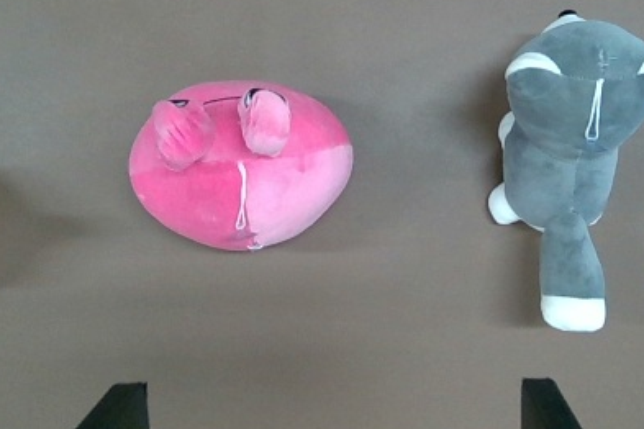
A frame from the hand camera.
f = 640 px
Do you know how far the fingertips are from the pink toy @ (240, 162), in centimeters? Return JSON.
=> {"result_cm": 33.6}
